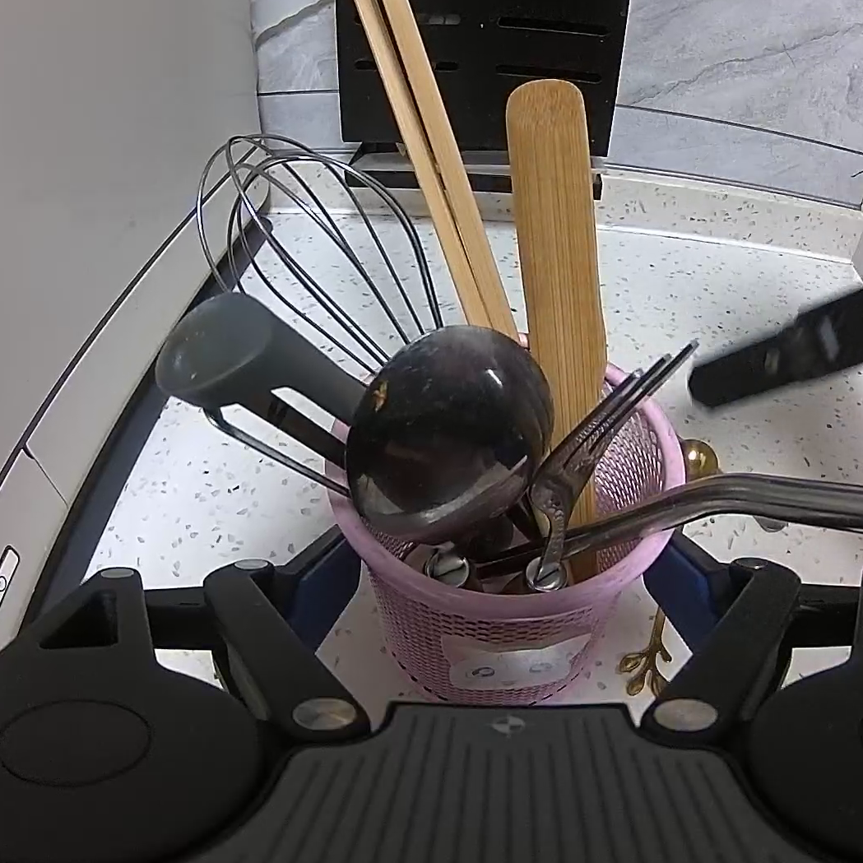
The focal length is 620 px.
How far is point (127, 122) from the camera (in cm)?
21.4
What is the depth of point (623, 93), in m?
0.360
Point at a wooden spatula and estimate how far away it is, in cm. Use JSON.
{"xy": [547, 113], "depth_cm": 14.5}
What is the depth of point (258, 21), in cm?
32.2
